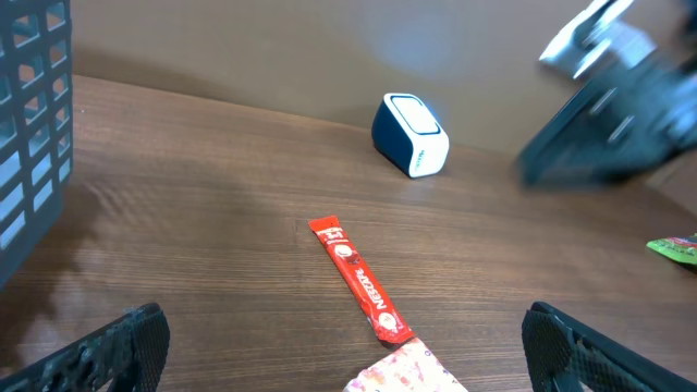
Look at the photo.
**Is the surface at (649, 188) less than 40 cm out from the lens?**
No.

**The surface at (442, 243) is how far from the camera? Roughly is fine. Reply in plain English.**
About 43 cm.

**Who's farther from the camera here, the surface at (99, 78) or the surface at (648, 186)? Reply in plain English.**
The surface at (648, 186) is more distant.

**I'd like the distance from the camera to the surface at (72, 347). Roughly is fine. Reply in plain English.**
I'd estimate 7 cm.

